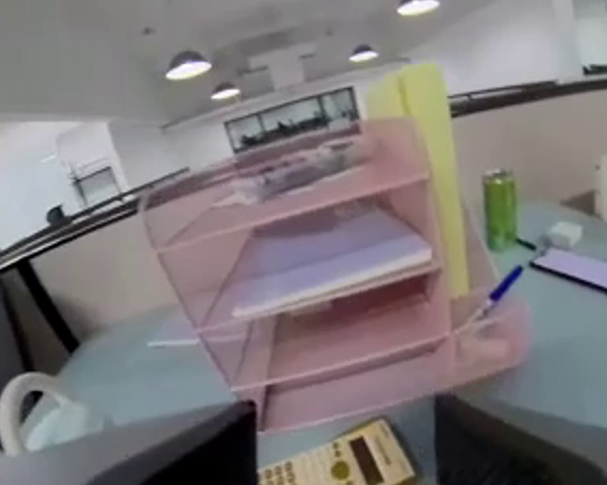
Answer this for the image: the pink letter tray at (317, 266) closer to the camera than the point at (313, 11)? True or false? true
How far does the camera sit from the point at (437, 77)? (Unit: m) 0.260 m
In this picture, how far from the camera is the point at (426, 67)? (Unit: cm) 25.7 cm
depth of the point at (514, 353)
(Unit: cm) 29.5 cm
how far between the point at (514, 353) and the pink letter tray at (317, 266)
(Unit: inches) 9.3 in
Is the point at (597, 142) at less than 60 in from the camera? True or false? true
